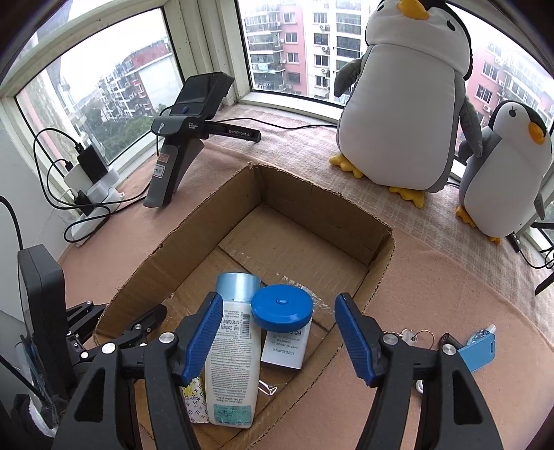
Input: I'd like the distance from the camera to the spot at pixel 222,121. In millimeters, please.
Output: 409
Input: I'd like the distance from the camera to the spot at pixel 156,169. In millimeters, please.
Output: 261
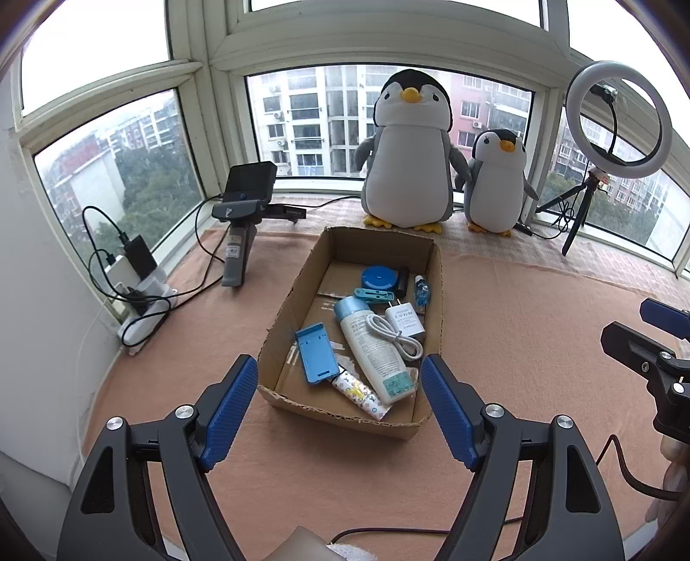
Input: I'd like the distance from the camera to the patterned tube at pixel 358,393. In millimeters, please.
Output: 254
Input: I'd like the distance from the camera to the blue phone stand at pixel 317,352. In millimeters, please.
Output: 291
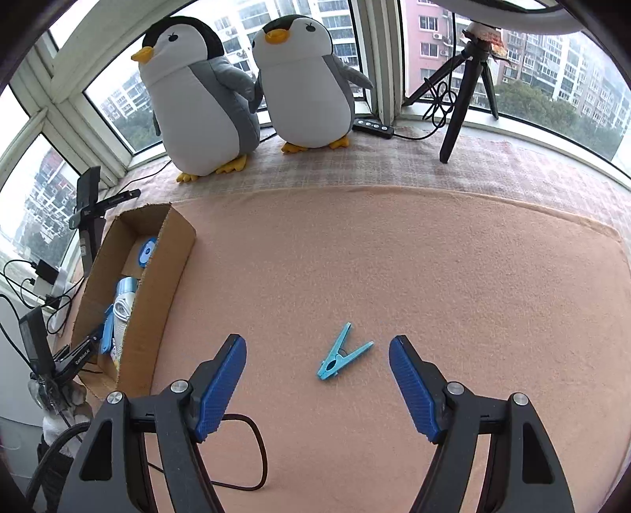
Input: I'd like the distance from the camera to the table cover at pixel 393,268. In millimeters, please.
Output: 207
Input: I'd like the distance from the camera to the peach felt counter at pixel 433,277. In millimeters, please.
Output: 194
